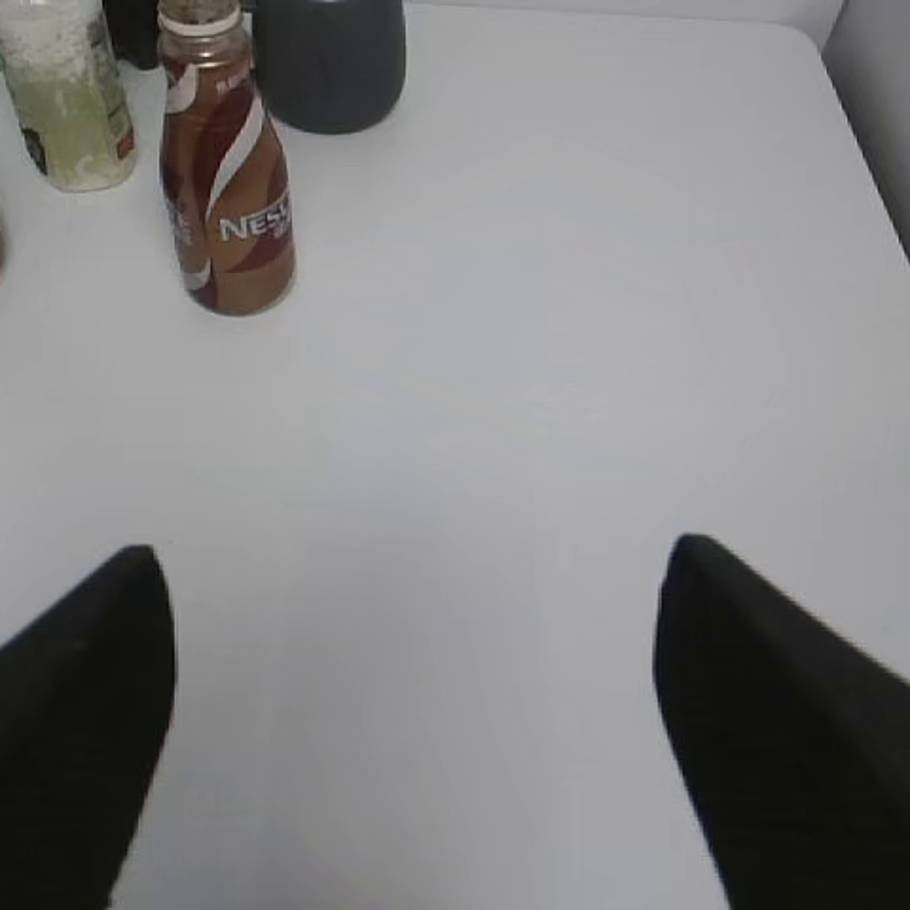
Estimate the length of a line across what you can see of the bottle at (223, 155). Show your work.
True span: about 5.0 cm
Opposite edges: (162, 160), (281, 151)
Span in the image = sqrt((281 - 162)^2 + (160 - 151)^2) = 119 px
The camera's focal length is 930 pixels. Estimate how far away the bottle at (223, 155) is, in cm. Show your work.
Distance from the camera = focal length * true span / span in the image = 930 * 5.0 / 119 = 39.1 cm
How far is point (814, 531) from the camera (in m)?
0.40
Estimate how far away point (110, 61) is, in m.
0.47
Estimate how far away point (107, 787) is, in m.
0.10
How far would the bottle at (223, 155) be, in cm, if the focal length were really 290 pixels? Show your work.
Distance from the camera = focal length * true span / span in the image = 290 * 5.0 / 119 = 12.2 cm
